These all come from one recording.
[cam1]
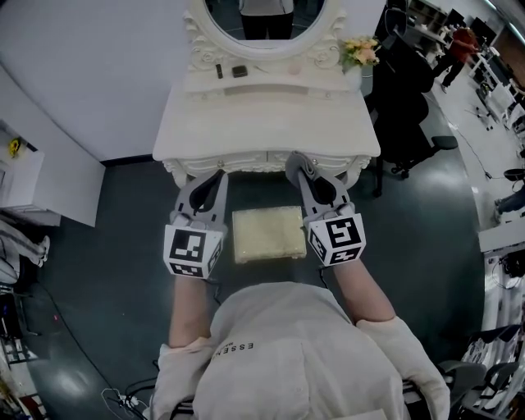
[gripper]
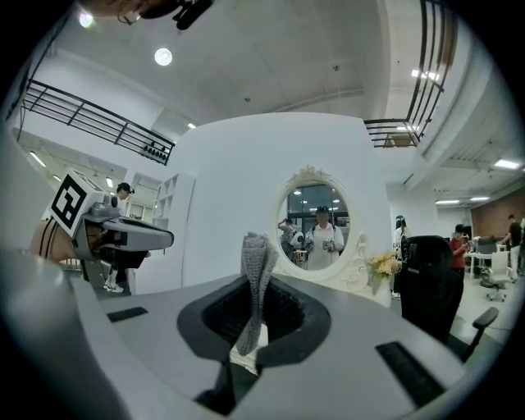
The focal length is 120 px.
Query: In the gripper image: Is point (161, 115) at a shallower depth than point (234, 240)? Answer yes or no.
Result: no
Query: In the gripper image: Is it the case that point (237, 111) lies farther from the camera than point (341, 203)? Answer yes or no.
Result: yes
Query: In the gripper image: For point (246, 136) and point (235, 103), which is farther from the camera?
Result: point (235, 103)
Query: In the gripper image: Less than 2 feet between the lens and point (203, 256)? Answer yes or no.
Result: no
